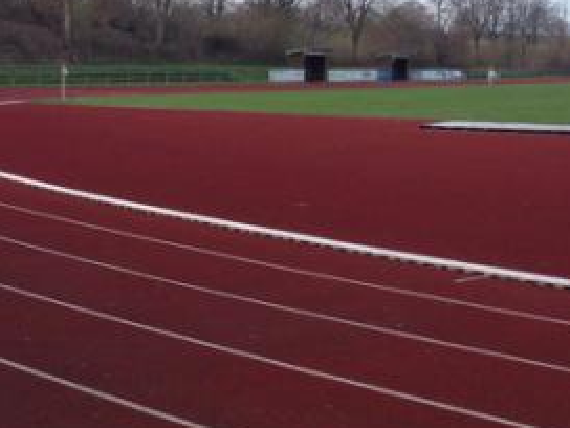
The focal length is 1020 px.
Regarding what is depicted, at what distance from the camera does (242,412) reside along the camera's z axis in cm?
632

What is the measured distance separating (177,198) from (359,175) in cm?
462

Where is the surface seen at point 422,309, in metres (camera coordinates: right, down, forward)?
(1.22, 0.86, 9.26)

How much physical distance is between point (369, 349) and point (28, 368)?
2.59m

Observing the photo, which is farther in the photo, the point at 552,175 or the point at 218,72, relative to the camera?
the point at 218,72

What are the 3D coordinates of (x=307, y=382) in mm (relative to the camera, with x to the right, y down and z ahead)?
(146, 1149, 6958)

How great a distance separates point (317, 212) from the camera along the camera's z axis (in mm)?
14921

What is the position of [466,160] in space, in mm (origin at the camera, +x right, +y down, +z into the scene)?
(3742, -1108, 21594)

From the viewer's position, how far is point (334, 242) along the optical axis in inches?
490

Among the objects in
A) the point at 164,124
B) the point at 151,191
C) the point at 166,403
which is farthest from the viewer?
the point at 164,124

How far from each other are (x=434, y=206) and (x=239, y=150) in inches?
354

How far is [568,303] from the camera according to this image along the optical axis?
9.79 metres

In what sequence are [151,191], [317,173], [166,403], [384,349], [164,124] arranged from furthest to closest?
1. [164,124]
2. [317,173]
3. [151,191]
4. [384,349]
5. [166,403]

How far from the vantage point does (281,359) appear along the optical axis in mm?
7480

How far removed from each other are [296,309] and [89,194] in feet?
24.9

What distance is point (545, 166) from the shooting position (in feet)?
67.5

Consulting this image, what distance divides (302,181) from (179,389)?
11.9 meters

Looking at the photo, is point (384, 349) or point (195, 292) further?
point (195, 292)

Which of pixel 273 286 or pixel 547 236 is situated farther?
pixel 547 236

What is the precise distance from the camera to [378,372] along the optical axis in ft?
23.8

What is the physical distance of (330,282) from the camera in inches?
404

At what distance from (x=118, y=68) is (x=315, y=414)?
2674 inches

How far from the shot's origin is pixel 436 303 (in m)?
9.55
